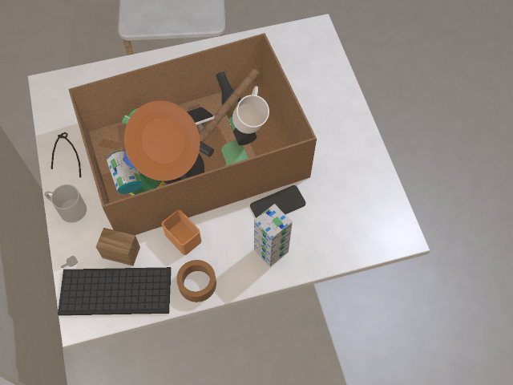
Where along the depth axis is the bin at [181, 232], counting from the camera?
1.81 m
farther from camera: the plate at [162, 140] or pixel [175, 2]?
pixel [175, 2]
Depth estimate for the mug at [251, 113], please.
1.81 m
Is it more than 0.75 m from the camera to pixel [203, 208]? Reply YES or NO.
YES
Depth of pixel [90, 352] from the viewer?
2.39 m
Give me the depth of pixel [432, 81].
2.99 m
